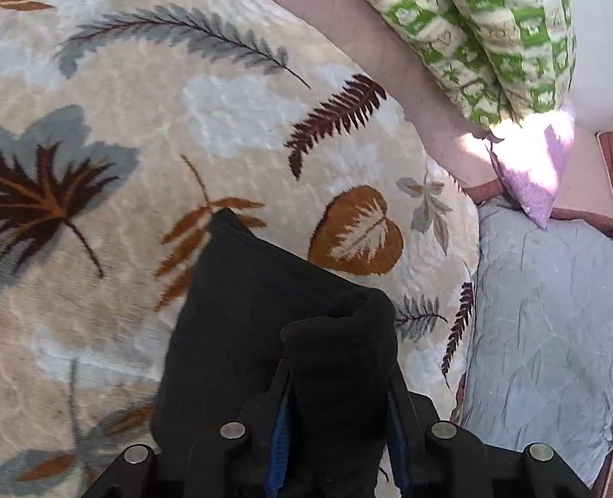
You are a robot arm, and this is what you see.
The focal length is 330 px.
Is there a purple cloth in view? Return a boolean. true
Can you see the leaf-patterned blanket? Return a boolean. true
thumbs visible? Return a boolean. false
